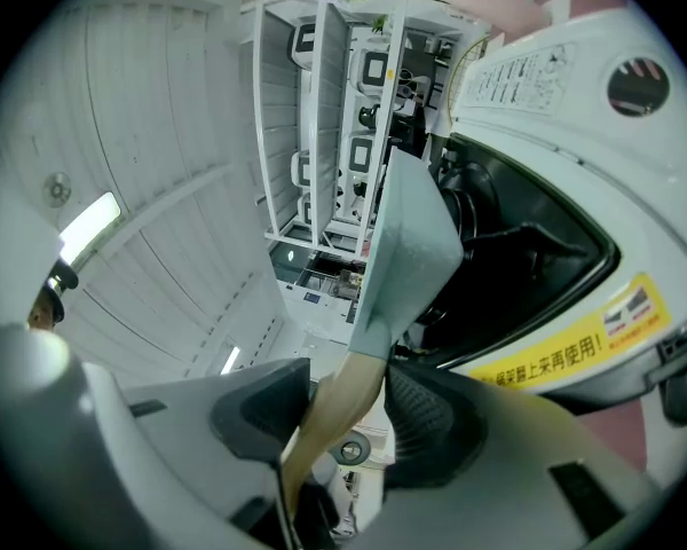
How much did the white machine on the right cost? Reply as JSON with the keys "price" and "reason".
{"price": null, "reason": "The photo doesn't show what the machine cost, so I can't tell."}

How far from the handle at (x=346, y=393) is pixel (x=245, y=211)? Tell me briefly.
Around 2.8 m.

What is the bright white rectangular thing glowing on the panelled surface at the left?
It is a light.

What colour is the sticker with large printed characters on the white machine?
The sticker is yellow.

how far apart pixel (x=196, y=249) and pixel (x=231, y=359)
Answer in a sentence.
The distance is about 1.7 m.

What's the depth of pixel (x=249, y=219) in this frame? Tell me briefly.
Around 2.4 m.

